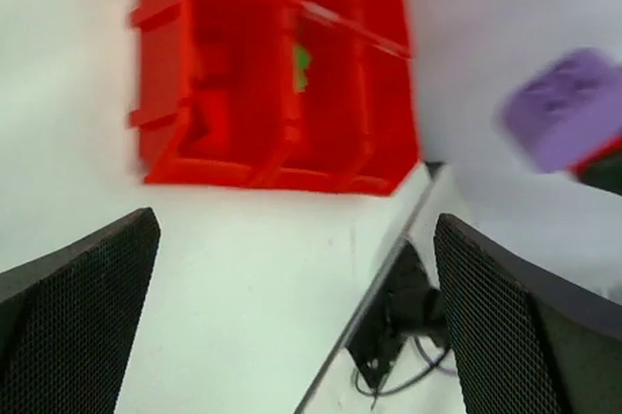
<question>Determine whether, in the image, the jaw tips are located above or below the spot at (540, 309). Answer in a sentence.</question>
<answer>The jaw tips appear above the spot at (540, 309) in the image.</answer>
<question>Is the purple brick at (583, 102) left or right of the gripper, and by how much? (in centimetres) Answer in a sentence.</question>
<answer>The left/right displacement of the purple brick at (583, 102) relative to the tool tip is 12.6 centimetres right.</answer>
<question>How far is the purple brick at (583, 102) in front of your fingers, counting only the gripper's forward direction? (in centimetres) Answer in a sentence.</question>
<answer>Along the gripper's pointing direction, the purple brick at (583, 102) lies ahead of the fingertips by 9.1 centimetres.</answer>
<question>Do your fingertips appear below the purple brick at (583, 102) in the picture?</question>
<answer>Yes.</answer>
